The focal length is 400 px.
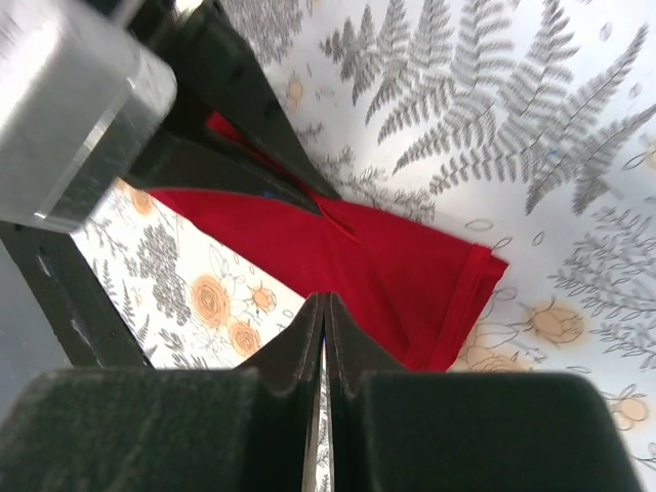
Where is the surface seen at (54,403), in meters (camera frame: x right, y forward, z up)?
(-0.022, 0.033, -0.013)

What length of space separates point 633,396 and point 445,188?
4.74 inches

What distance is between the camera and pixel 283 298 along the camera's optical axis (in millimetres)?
263

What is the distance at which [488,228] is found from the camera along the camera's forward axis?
18.9cm

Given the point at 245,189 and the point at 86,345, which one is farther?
the point at 86,345

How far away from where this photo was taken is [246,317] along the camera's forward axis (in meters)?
0.28

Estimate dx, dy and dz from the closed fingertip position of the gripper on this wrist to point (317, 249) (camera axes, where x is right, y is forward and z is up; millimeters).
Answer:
(-5, 84, 20)

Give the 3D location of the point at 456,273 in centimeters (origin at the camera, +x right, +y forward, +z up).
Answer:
(5.9, 18.5, -1.0)

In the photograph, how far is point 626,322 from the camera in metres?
0.17

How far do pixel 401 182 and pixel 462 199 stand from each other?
33 millimetres

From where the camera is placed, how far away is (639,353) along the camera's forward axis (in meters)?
0.17

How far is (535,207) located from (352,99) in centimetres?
10.7

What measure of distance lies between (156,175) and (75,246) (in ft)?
1.09

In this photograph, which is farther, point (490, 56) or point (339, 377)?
point (490, 56)

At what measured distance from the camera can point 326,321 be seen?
113 millimetres

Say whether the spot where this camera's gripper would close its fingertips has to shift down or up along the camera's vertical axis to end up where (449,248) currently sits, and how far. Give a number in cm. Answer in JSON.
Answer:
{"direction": "up", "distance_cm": 2.0}

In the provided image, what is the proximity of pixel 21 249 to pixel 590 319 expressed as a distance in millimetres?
564

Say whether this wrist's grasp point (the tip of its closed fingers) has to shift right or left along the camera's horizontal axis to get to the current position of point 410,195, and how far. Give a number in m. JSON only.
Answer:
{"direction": "right", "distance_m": 0.043}

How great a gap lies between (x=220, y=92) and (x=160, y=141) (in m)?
0.02

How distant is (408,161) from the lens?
8.06 inches

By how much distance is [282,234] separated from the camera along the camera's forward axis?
0.24 meters

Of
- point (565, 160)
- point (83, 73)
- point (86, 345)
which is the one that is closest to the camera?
point (83, 73)

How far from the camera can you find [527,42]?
16.9cm

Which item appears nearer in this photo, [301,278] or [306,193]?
[306,193]

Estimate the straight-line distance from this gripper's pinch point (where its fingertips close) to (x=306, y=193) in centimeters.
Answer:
7.6

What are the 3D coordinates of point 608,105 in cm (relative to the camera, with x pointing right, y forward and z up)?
(11.1, 15.7, 5.8)

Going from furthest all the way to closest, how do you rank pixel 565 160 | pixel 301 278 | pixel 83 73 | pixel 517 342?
pixel 301 278, pixel 517 342, pixel 565 160, pixel 83 73
